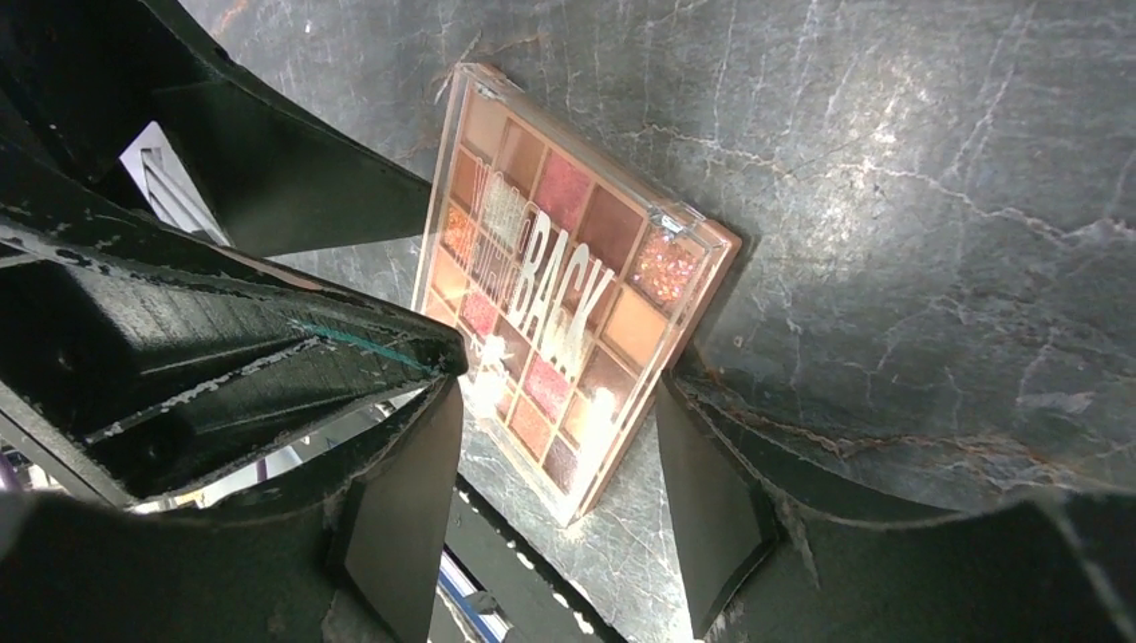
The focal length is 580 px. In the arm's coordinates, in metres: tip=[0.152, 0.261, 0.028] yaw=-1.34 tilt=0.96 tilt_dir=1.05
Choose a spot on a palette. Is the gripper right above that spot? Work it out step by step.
Palette: at (574, 267)
Going straight down, the gripper lands at: (606, 370)
Gap right in the image ≈ -0.011 m
Gap up in the image ≈ 0.027 m
Image right, in the arm's axes = (cos(yaw), sin(yaw)) = (cos(-1.34), sin(-1.34)) = (0.229, -0.973)
Image up, in the arm's axes = (-sin(yaw), cos(yaw)) = (0.973, 0.229)
Move = gap right · image right + gap up · image up = -0.011 · (0.229, -0.973) + 0.027 · (0.973, 0.229) = (0.024, 0.017) m
Goal = tip + move = (0.152, 0.261) + (0.024, 0.017) = (0.176, 0.278) m
Distance to move = √(0.024² + 0.017²) = 0.029 m
Lined up (within 0.02 m)? 0.029 ≥ 0.02, so no
